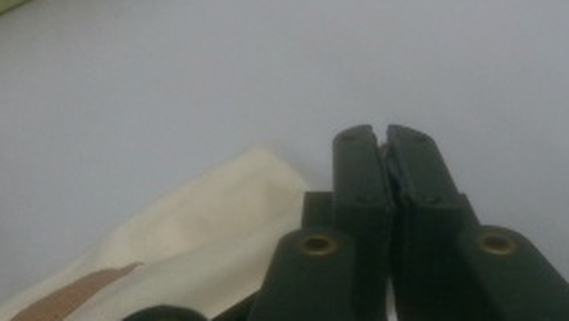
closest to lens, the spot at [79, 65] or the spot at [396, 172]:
The spot at [396, 172].
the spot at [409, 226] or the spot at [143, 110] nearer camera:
The spot at [409, 226].
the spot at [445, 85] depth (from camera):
19.8cm.
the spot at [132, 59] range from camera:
23.4cm.
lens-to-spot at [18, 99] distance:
23.1cm.
